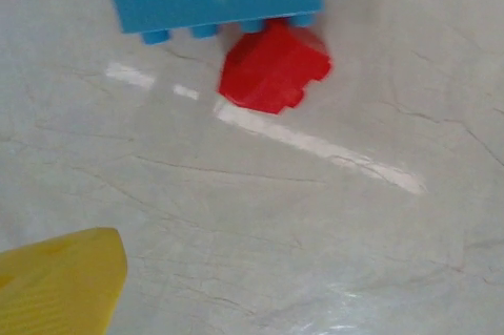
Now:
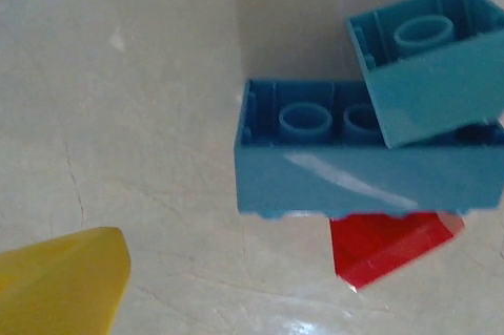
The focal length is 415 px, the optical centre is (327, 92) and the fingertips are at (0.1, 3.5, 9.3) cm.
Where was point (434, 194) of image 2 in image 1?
[268, 0]
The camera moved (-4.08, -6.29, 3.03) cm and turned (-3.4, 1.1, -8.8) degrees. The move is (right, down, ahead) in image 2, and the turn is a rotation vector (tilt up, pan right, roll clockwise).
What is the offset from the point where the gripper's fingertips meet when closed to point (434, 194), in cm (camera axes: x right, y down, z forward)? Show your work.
Match in image 1: (268, 0)
Lens distortion: small
Corrected for the turn = (268, 0) rotated by (3.4, -1.1, 8.8) degrees = (276, -35)
Parallax in y = -35 − 194 = -229 px
Pixels from centre = -35 − 92 = -127 px
Depth = (focal length × move down − pixels from centre × move ahead) ÷ parallax = (415 × (-6.29) − (-127) × 3.03) ÷ (-229) = (-2610.35 − (-384.81)) ÷ (-229) = -2225.54 ÷ (-229) = 9.7 cm
Right of the camera = (x − centre x) × depth ÷ focal length = (434 − 327) × 9.7 ÷ 415 = 2.5 cm
Down from the camera = (y − centre y) × depth ÷ focal length = (194 − 92) × 9.7 ÷ 415 = 2.4 cm
Offset = (right, down, depth) − fingertips = (2.5, 2.4, 9.7) − (0.1, 3.5, 9.3) = (2.4, -1.1, 0.4) cm
Is that point where the fingertips would close? maybe
